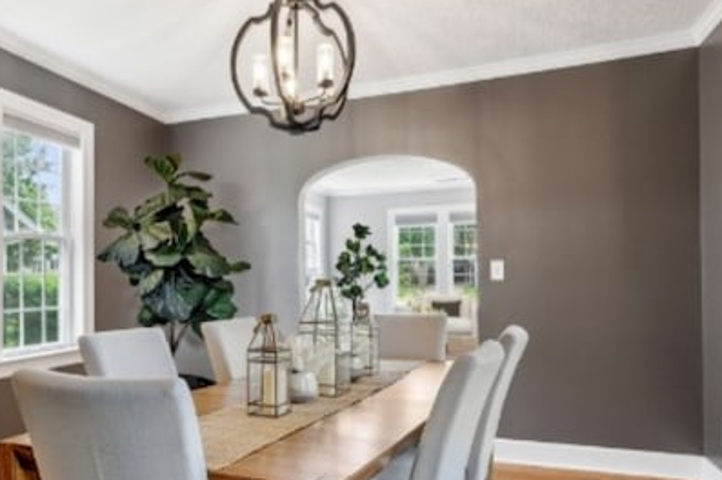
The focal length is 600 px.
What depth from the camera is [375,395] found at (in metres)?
2.24

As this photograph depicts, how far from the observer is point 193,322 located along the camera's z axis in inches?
153

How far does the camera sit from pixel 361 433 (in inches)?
67.6

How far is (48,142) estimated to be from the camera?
12.1 ft

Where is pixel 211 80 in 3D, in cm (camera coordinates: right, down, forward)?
(-102, -107, 410)

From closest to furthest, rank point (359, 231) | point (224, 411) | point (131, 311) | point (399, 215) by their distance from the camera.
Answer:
point (224, 411) → point (131, 311) → point (359, 231) → point (399, 215)

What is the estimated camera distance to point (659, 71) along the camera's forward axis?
3.73m

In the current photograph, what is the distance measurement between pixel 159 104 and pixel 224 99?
55 cm

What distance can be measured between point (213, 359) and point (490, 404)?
1243 millimetres

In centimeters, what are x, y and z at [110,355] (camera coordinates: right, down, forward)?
(-94, 43, 215)

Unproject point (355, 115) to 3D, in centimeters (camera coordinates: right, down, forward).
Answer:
(-5, -88, 437)

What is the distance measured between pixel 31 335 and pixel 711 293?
12.9 feet

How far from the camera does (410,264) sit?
979cm

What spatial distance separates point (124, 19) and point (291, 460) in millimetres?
2633

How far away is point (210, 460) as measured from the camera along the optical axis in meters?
1.43

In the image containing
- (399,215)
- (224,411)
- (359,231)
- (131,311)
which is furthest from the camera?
(399,215)

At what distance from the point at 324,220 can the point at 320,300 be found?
25.5 feet

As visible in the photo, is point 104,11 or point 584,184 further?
point 584,184

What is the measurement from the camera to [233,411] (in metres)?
1.94

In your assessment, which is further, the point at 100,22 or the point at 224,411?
the point at 100,22

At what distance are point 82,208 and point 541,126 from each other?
301cm

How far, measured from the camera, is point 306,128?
7.85 ft

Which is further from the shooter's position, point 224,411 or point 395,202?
point 395,202
